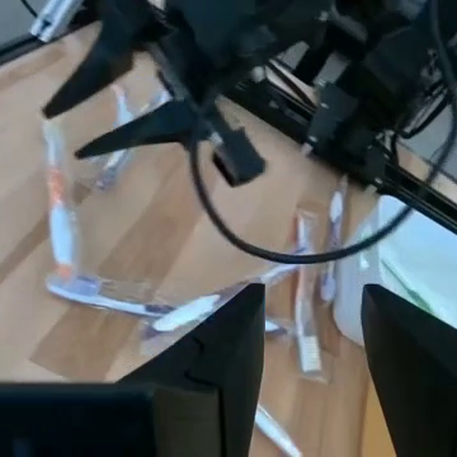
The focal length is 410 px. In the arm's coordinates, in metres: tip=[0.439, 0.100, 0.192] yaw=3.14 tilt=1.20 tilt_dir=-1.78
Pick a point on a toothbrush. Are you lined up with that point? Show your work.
Toothbrush: at (268, 425)
Going straight down, the gripper lands: below the image
Offset right in the image ≈ 0.086 m
Offset up in the image ≈ 0.043 m
Image right, in the arm's axes = (cos(yaw), sin(yaw)) = (cos(3.14), sin(3.14)) = (-1.000, 0.002)
Image up, in the arm's axes = (-sin(yaw), cos(yaw)) = (-0.002, -1.000)
Move = offset right * image right + offset up * image up = 0.086 * (-1.000, 0.002) + 0.043 * (-0.002, -1.000) = (-0.086, -0.043) m
Goal = tip + move = (0.439, 0.100) + (-0.086, -0.043) = (0.353, 0.057) m
Distance to move = sqrt((-0.086)^2 + (-0.043)^2) = 0.096 m
Lined up (within 0.02 m)? 0.096 >= 0.02, so no
